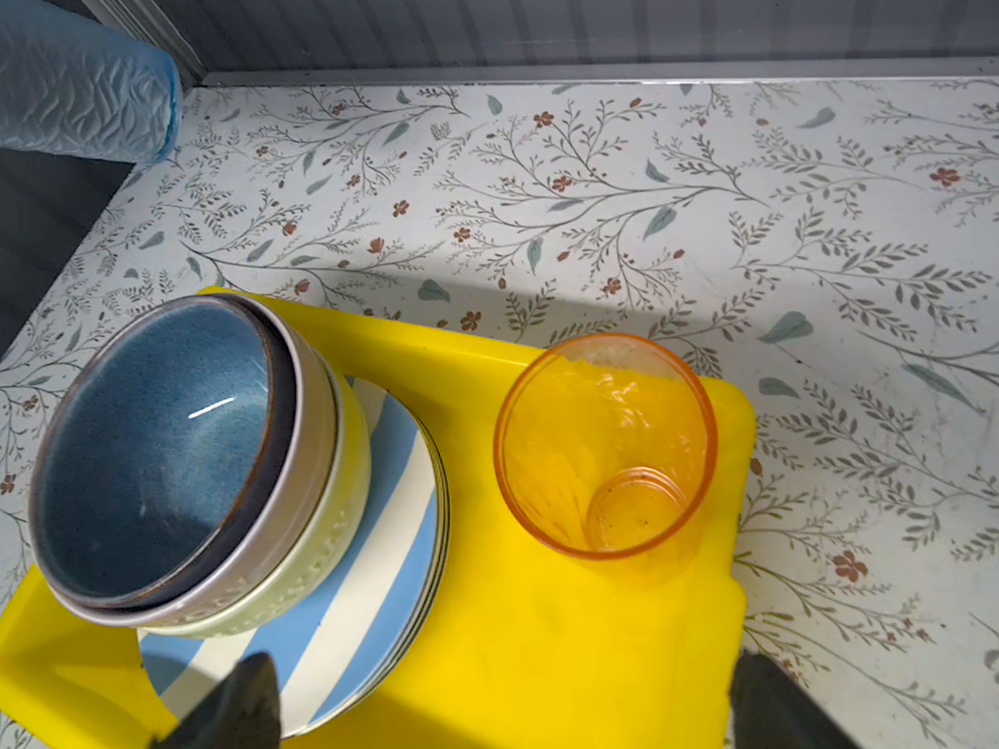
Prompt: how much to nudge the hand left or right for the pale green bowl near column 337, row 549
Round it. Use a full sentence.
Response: The left/right displacement of the pale green bowl near column 337, row 549 relative to the tool tip is 3 inches to the left.

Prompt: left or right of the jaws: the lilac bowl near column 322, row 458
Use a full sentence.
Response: Horizontally, the lilac bowl near column 322, row 458 is offset from the gripper to the left.

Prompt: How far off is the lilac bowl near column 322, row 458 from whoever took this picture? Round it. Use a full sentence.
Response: The range from the camera to the lilac bowl near column 322, row 458 is 11 inches.

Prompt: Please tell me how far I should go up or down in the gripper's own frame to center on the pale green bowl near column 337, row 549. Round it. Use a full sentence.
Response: In the tool frame, the vertical correction needed to align with the pale green bowl near column 337, row 549 is 5 inches down.

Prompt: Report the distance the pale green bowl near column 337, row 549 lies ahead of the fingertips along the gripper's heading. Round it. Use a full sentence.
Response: In the gripper's forward direction, the gap from the tips to the pale green bowl near column 337, row 549 measures 6 inches.

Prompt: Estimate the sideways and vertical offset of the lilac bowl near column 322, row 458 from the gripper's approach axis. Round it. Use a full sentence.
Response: The alignment correction needed for the lilac bowl near column 322, row 458 in the end effector's frame is 3 inches to the left and 3 inches down.

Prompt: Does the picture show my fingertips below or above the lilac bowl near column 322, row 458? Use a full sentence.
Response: The fingertips appear below the lilac bowl near column 322, row 458 in the picture.

